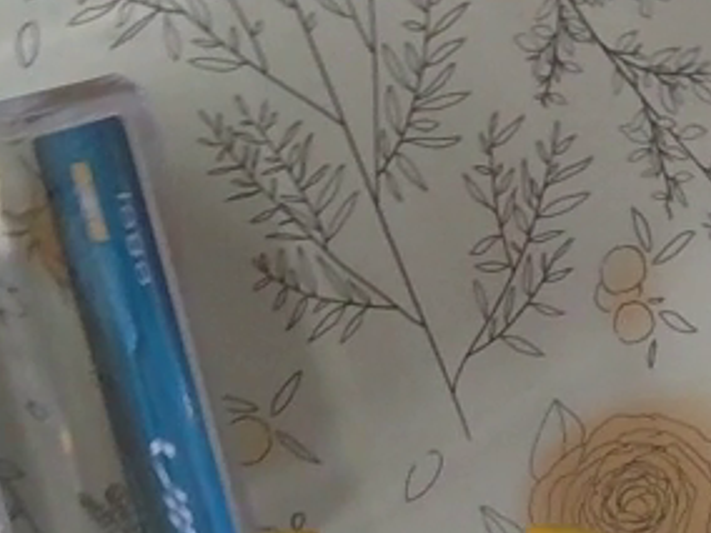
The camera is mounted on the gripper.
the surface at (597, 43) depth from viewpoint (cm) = 17.6
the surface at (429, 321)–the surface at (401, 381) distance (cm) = 1.2
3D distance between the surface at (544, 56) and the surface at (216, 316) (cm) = 7.6
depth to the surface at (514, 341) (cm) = 18.5
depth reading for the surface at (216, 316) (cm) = 17.9
